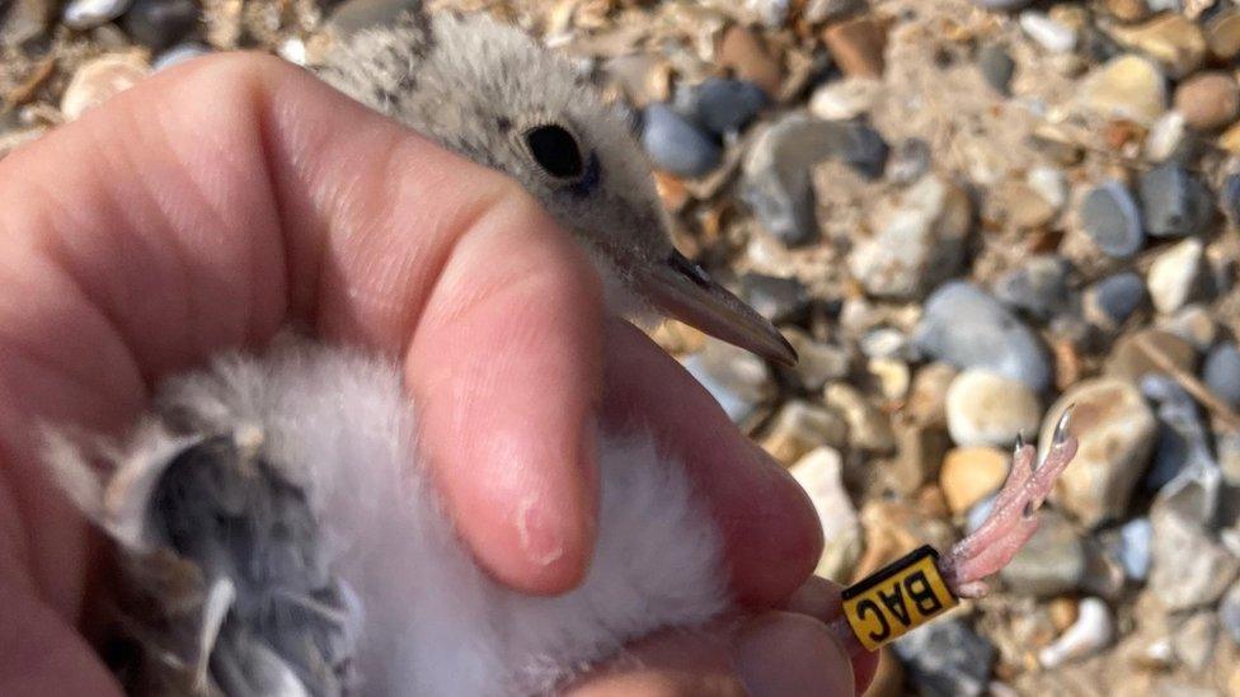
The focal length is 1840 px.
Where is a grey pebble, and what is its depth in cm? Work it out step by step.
Position in the image: (793, 170)
Opposite edges: (752, 208), (864, 125)
Apparent size = √((864 - 752)² + (208 - 125)²) = 139 px
True size ≈ 3.0 cm
Depth = focal length × true size / apparent size = 1840 × 3.0 / 139 = 39.7 cm
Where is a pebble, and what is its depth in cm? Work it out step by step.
Position in the image: (1103, 447)
Opposite edges: (1094, 526), (1111, 378)
Apparent size = √((1111 - 1094)² + (526 - 378)²) = 149 px
True size ≈ 2.8 cm
Depth = focal length × true size / apparent size = 1840 × 2.8 / 149 = 34.6 cm
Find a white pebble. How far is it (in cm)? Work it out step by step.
Position in the image: (1081, 635)
Opposite edges: (1043, 667), (1109, 610)
Apparent size = √((1109 - 1043)² + (667 - 610)²) = 87 px
True size ≈ 1.6 cm
Depth = focal length × true size / apparent size = 1840 × 1.6 / 87 = 33.8 cm
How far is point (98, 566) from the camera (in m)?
0.214
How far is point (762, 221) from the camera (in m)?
0.389
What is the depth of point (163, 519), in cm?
21.2
